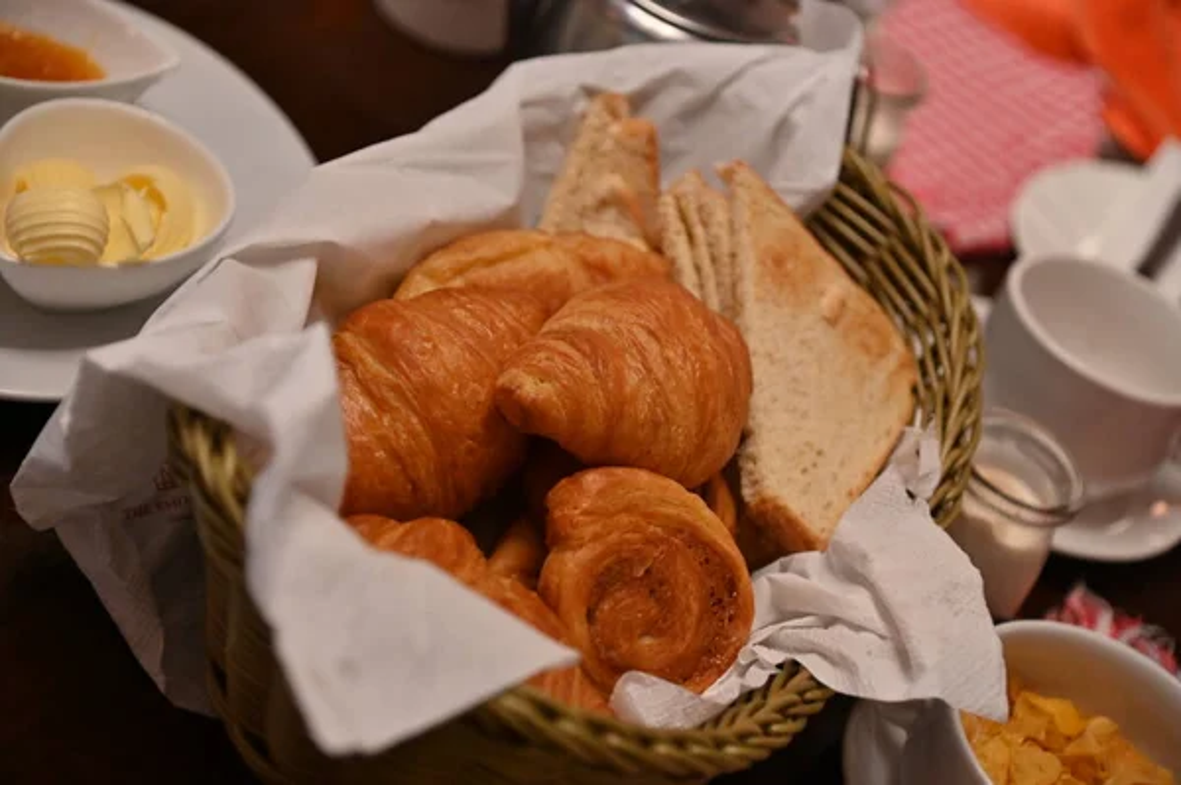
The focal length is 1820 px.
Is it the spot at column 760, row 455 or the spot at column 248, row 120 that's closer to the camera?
the spot at column 760, row 455
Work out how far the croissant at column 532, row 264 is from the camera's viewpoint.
74.2 cm
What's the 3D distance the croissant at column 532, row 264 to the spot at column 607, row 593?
16.0 cm
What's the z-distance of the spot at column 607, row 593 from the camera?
64.5 cm
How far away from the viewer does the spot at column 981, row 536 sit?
77.1 cm
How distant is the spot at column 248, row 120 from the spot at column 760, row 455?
30.4 cm
